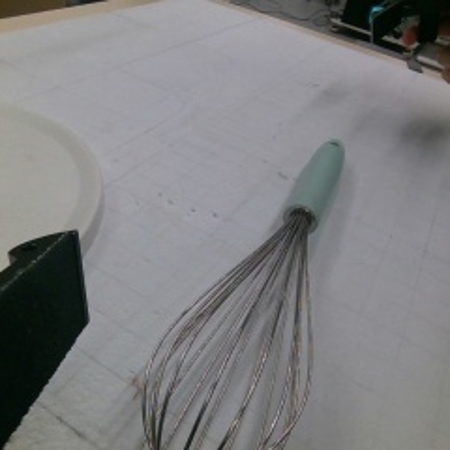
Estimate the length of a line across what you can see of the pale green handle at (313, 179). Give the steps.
True size ≈ 2.5 cm
Edges: (301, 174), (335, 189)
Size in the image = √((335 − 301)² + (189 − 174)²) = 37 px
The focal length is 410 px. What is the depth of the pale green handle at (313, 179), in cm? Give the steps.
Distance = focal length × true size / size in the image = 410 × 2.5 / 37 = 27.7 cm
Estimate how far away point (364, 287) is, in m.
0.231
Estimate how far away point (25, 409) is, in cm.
7.2
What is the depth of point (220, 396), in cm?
16.7
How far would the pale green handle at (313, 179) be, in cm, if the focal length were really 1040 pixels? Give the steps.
Distance = focal length × true size / size in the image = 1040 × 2.5 / 37 = 70.3 cm
